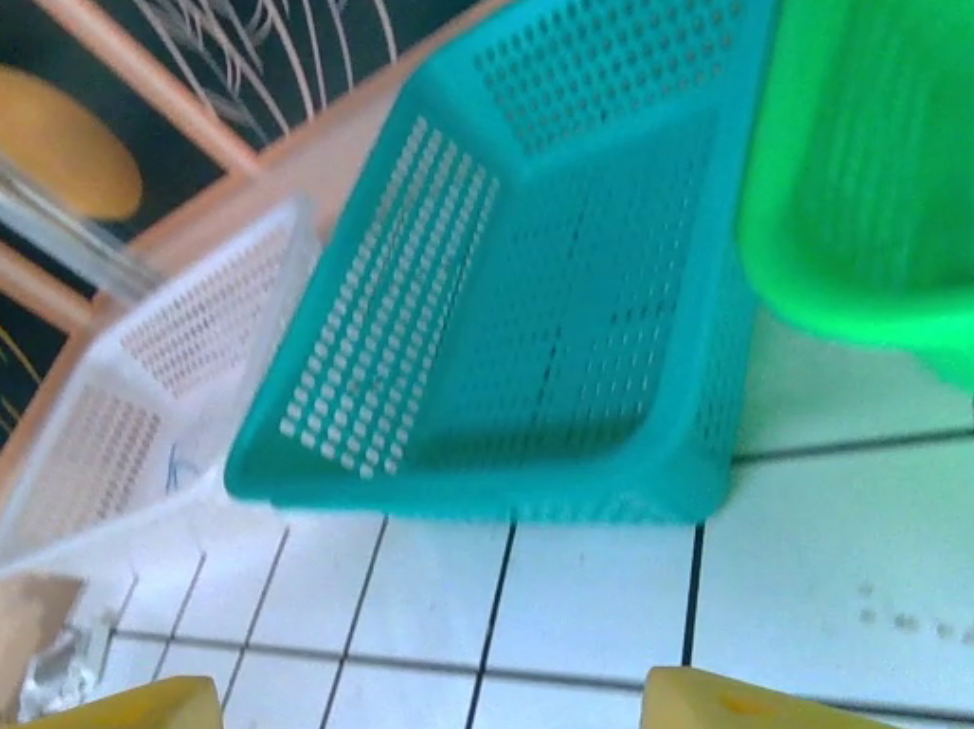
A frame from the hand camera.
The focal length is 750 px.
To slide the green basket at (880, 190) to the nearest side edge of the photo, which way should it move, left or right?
Right.
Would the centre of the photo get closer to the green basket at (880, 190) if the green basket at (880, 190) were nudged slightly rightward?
No.
